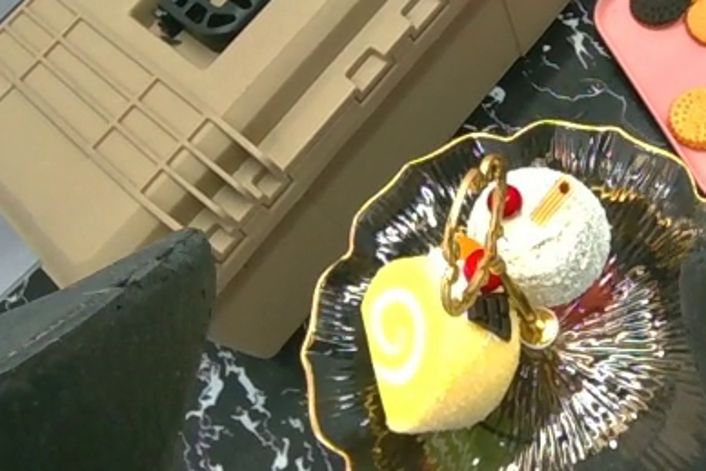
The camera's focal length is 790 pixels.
Trimming the image from the top edge downward, which of the yellow cake located at <441, 360> or the white dome cake located at <554, 248> stays visible longer?
(1) the yellow cake
(2) the white dome cake
(1)
If the yellow cake located at <441, 360> were pushed straight away from the white dome cake located at <554, 248>, which way would it move from the camera's view, right or left?
(1) left
(2) right
(1)
With a horizontal ruler's zero at the left edge of the photo, which has the larger reading, the white dome cake located at <554, 248> or the yellow cake located at <441, 360>?
(1) the yellow cake
(2) the white dome cake
(2)
